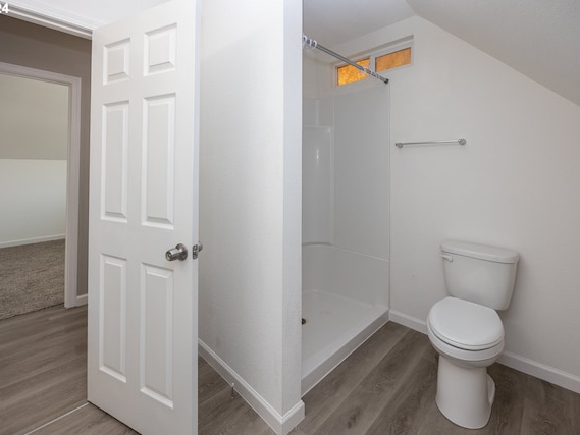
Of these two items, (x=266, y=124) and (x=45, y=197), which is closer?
(x=266, y=124)

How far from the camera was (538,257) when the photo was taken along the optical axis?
167 cm

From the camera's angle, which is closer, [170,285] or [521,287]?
[170,285]

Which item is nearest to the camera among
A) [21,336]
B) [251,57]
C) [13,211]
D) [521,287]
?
[251,57]

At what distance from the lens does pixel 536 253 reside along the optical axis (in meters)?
1.67

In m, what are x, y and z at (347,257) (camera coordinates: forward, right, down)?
(2.66, 0.53, 0.37)

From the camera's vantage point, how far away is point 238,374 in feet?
5.29

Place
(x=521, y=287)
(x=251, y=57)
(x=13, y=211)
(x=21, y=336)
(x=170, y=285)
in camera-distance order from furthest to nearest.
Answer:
(x=13, y=211)
(x=21, y=336)
(x=521, y=287)
(x=251, y=57)
(x=170, y=285)

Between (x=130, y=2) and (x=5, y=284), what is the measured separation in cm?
314

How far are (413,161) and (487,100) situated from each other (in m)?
0.57

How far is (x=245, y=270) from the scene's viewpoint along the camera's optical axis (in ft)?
5.02

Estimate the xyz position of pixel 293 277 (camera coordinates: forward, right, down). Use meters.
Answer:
(1.36, 0.01, 0.29)

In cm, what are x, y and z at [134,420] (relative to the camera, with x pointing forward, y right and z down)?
(133, -73, 94)

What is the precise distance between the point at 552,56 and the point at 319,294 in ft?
7.44

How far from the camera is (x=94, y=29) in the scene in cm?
145

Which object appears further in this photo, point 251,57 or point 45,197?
point 45,197

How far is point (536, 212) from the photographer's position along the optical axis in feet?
5.44

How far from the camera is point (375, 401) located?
1.51 m

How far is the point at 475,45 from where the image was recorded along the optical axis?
174cm

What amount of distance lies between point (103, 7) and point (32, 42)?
4.48ft

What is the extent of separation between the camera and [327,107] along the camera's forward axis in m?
2.71

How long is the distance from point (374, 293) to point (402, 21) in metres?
2.13

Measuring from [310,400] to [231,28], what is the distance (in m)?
2.03
